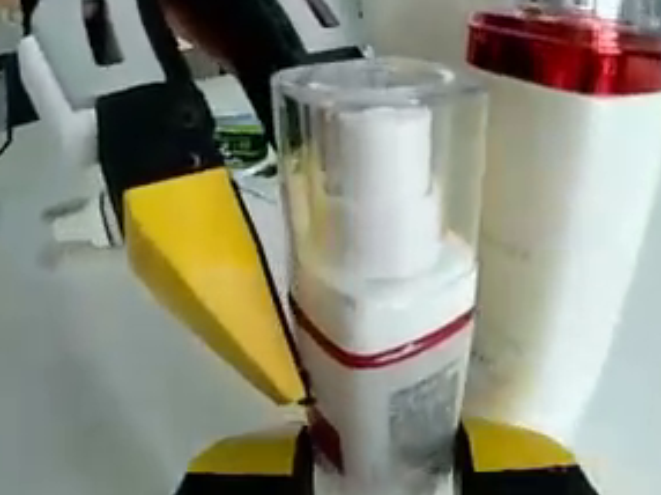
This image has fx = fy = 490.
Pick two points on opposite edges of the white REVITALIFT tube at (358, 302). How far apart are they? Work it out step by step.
Real size ≈ 3.1 cm
Endpoints: (291, 308), (476, 293)
Size in the image = √((476 - 291)² + (308 - 293)²) = 186 px
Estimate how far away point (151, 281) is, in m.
0.08
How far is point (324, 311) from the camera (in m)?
0.07
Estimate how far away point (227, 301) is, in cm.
7.9
